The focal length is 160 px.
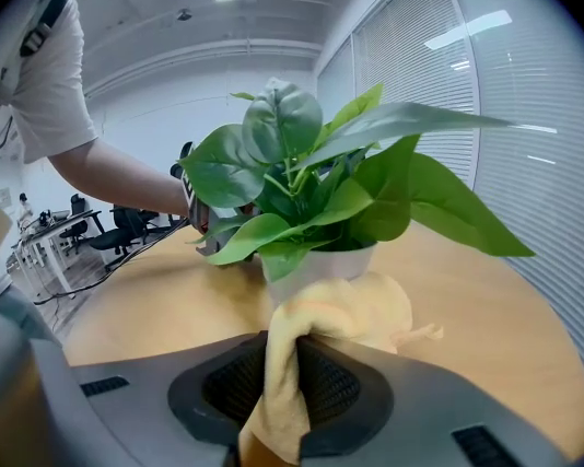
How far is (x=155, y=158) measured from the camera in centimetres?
222.2

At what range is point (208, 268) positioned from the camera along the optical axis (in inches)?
10.20

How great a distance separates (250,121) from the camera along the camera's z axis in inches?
4.80

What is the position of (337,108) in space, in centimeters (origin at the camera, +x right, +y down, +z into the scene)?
(52.8, -144.3, 167.5)

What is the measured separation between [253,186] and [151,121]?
355.0 cm

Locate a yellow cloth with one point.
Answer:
[341, 305]

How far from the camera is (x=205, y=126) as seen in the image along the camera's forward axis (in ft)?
7.30

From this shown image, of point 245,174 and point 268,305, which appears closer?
point 245,174

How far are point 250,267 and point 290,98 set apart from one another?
0.776 feet

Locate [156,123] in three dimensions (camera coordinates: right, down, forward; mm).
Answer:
(-2217, -1931, 2051)

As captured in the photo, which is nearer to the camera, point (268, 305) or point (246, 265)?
point (268, 305)

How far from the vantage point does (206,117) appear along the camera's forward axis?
7.175 feet

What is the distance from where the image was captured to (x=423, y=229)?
51.9 cm

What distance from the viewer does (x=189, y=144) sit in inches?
42.58

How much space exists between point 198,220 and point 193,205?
0.02 m

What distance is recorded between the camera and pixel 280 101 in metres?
0.12

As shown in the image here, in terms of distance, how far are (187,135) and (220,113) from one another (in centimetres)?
62.9
